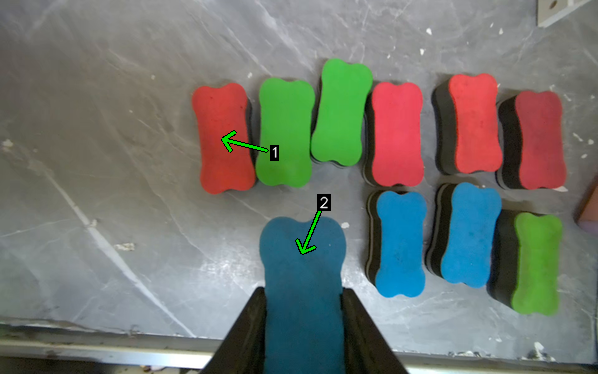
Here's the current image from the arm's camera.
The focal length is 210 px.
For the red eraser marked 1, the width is 33 millimeters.
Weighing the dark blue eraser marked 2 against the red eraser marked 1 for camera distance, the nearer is the dark blue eraser.
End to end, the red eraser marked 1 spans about 67 millimeters.
